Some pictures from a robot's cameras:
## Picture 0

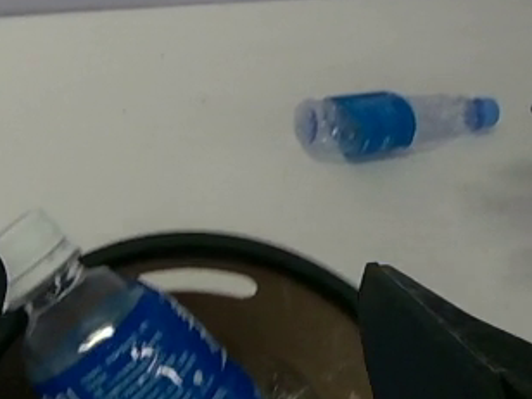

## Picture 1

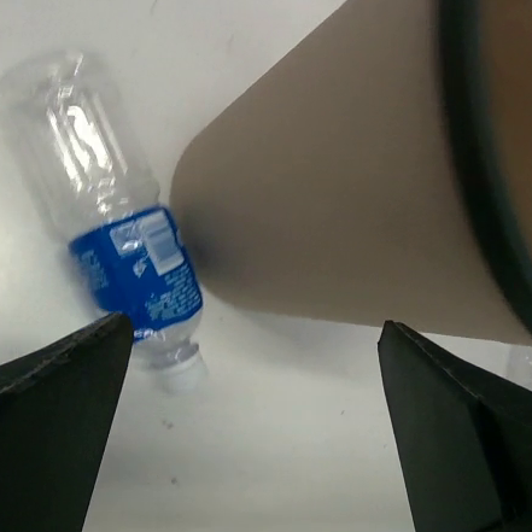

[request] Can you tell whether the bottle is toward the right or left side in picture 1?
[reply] Left
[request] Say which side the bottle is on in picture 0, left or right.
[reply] Right
